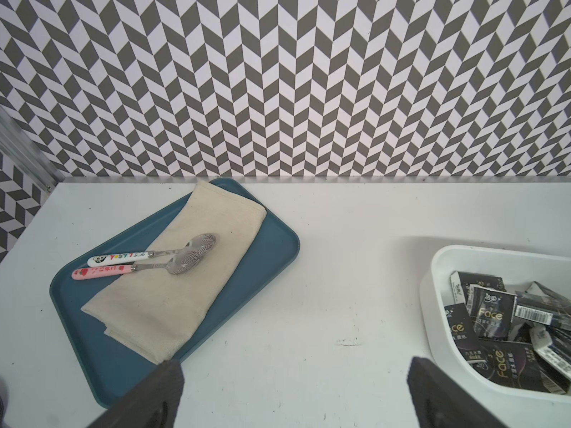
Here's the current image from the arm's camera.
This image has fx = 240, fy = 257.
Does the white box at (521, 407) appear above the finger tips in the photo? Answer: No.
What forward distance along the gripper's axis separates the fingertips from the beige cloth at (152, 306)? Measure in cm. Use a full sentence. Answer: The approach depth from the fingertips to the beige cloth is about 17.7 cm.
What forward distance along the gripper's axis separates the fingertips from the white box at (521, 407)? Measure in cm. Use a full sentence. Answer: The approach depth from the fingertips to the white box is about 9.1 cm.
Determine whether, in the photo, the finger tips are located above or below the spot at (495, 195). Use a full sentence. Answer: The finger tips appear below the spot at (495, 195) in the photo.
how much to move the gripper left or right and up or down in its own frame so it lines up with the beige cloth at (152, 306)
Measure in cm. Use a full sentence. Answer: It's 16.5 cm left and 15.4 cm down in the gripper's frame.
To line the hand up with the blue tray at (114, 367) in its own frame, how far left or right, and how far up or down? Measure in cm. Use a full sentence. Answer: It's 19.6 cm left and 19.2 cm down in the gripper's frame.
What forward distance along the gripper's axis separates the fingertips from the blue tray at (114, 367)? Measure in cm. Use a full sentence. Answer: The approach depth from the fingertips to the blue tray is about 12.2 cm.
